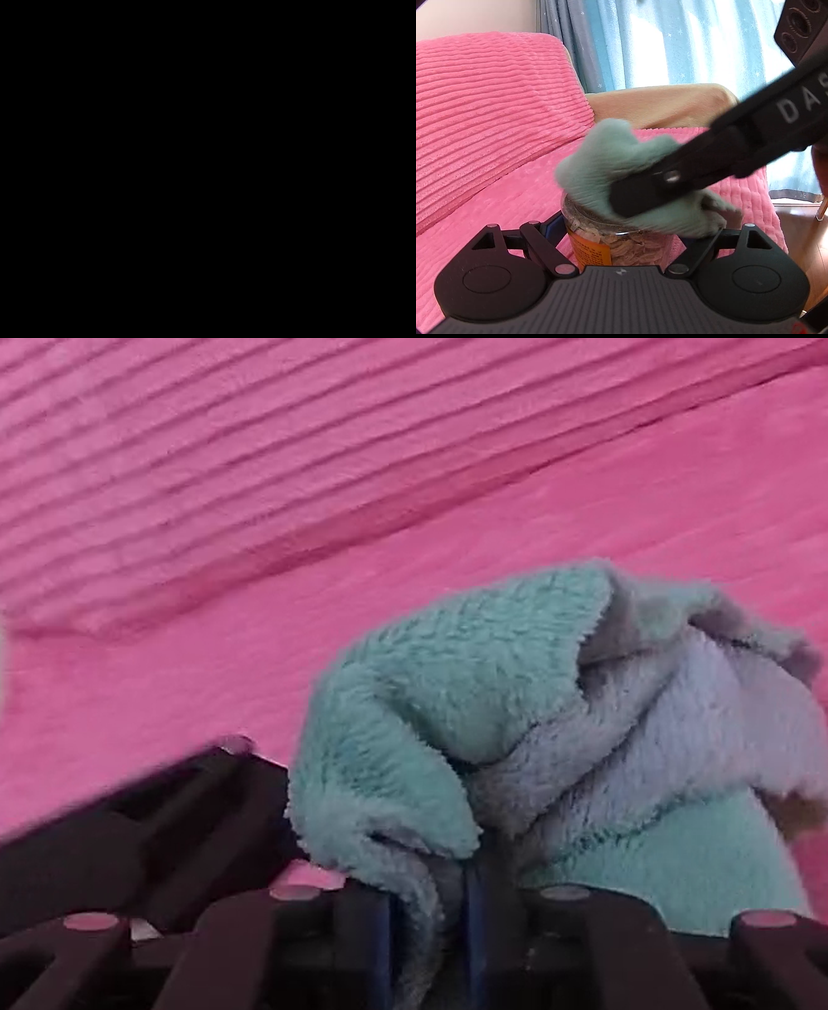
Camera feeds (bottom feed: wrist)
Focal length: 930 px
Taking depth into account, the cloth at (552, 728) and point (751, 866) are 1.4 in apart.
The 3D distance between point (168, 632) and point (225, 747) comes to 13.3 in.
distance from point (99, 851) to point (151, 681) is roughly 12.7 in
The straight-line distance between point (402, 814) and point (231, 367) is 17.1 in.
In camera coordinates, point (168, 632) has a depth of 22.5 in.
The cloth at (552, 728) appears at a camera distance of 5.3 in.
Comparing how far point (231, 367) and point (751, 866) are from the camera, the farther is point (231, 367).
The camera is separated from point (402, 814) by 4.8 in.
